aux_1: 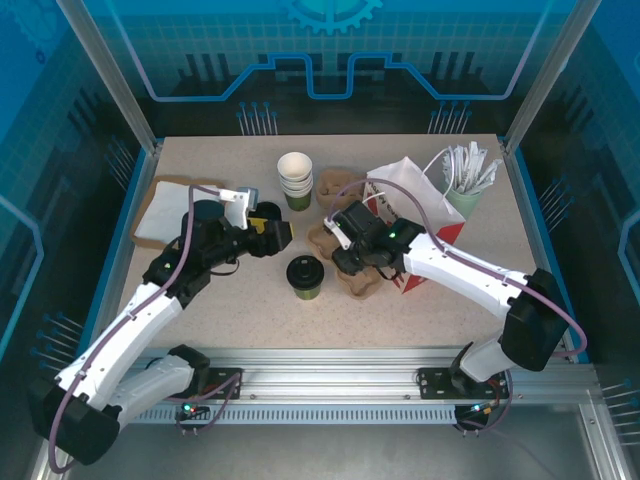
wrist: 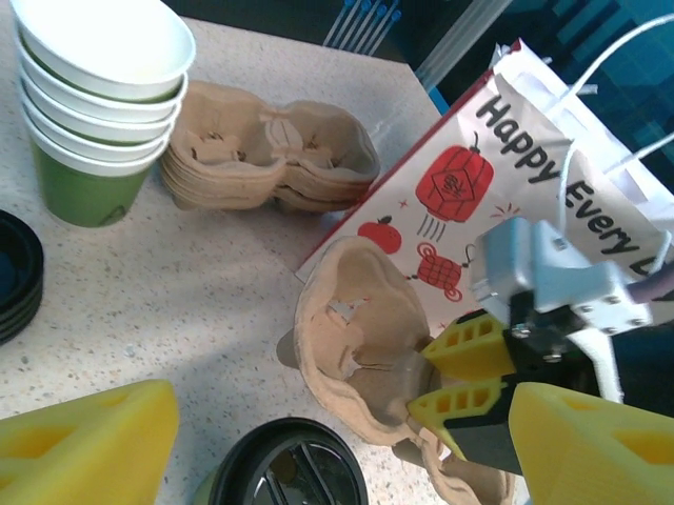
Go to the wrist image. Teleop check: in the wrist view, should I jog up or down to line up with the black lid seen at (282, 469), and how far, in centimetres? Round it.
Down: 12 centimetres

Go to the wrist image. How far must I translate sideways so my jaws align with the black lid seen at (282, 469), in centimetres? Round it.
Left: 3 centimetres

